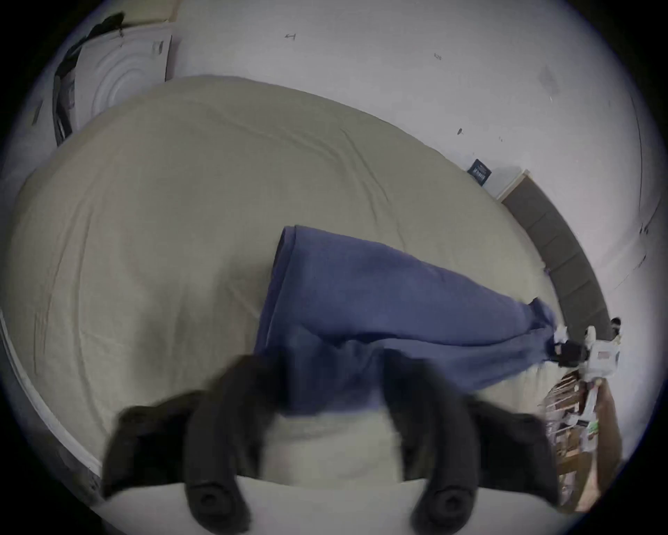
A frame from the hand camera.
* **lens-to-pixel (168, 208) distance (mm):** 136
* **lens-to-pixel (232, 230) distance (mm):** 153
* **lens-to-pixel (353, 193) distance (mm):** 245
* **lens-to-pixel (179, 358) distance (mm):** 92
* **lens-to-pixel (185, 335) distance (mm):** 101
